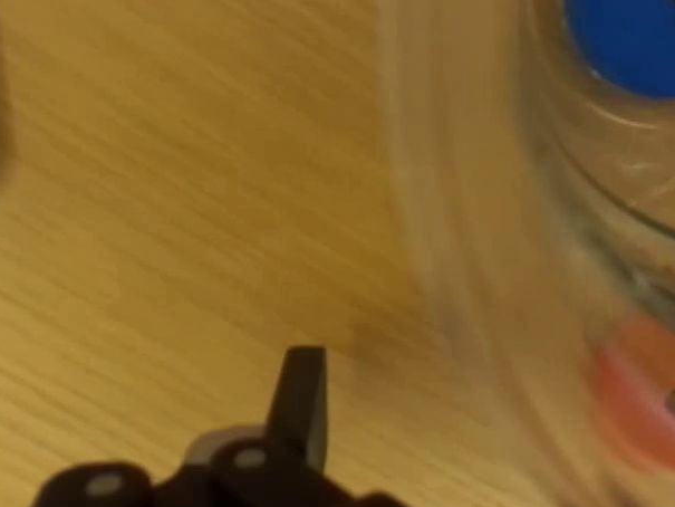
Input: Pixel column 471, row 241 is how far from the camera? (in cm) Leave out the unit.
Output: 16.1
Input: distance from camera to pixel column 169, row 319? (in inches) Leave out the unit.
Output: 6.8
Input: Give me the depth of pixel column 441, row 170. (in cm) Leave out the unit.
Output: 15.7
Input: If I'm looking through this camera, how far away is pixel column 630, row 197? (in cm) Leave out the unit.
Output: 15.5
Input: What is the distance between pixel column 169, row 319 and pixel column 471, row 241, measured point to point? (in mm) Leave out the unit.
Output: 65
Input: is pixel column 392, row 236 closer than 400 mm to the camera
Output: yes
